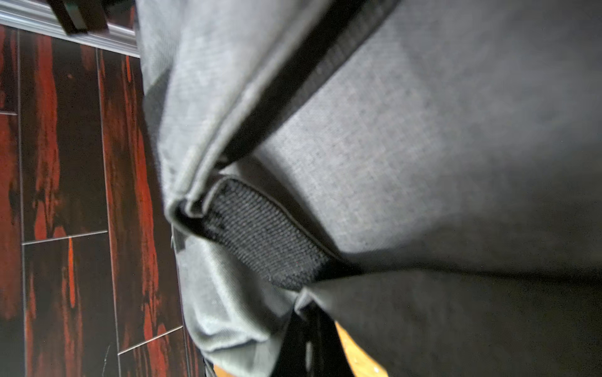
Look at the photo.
<question>How far back from the lens is the surface at 438,85? In millimetres, please. Number only.</question>
<answer>48</answer>
<question>How far back from the lens is the surface at 122,104? In millimetres, please. Number only.</question>
<answer>518</answer>
<question>How far back from the lens is the surface at 60,360? In millimetres, please. Number only.</question>
<answer>386</answer>
<question>How far back from the lens is the surface at 84,73? In millimetres, please. Number only.</question>
<answer>489</answer>
<question>How far back from the lens is the surface at 140,225? In millimetres, please. Number only.</question>
<answer>492</answer>
